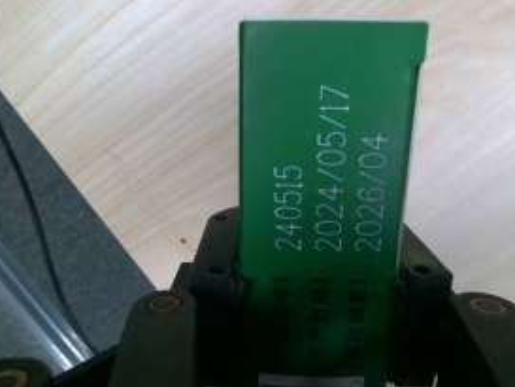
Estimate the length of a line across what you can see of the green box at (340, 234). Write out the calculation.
Actual span: about 2.9 cm
Opposite edges: (242, 234), (398, 234)
Apparent span = 398 - 242 = 156 px
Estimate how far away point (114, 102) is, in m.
0.227
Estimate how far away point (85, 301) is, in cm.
99.0
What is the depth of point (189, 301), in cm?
7.5
